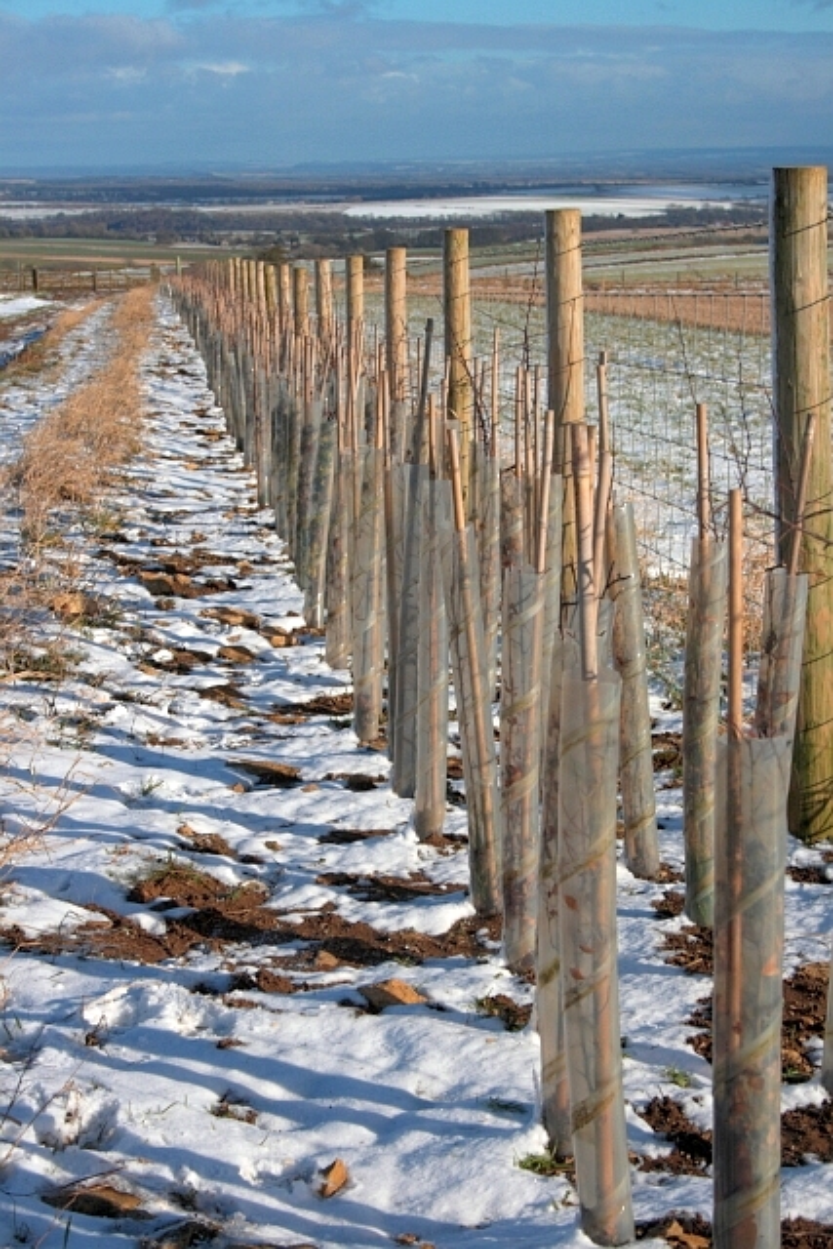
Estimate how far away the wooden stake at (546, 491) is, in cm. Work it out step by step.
Edge pixels: (550, 409), (539, 573)
Real size: about 38.1 cm
Size in the image = sqrt((550 - 539)^2 + (573 - 409)^2) = 164 px
Focal length: about 1560 px
Depth = focal length * real size / size in the image = 1560 * 38.1 / 164 = 362.4 cm
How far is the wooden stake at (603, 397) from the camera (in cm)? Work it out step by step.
Edge pixels: (601, 351), (604, 453)
Real size: about 25.6 cm
Size in the image = sqrt((604 - 601)^2 + (453 - 351)^2) = 102 px
Depth = focal length * real size / size in the image = 1560 * 25.6 / 102 = 391.5 cm
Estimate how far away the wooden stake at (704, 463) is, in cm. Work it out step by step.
Edge pixels: (702, 402), (704, 540)
Real size: about 32.4 cm
Size in the image = sqrt((704 - 702)^2 + (540 - 402)^2) = 138 px
Depth = focal length * real size / size in the image = 1560 * 32.4 / 138 = 366.3 cm
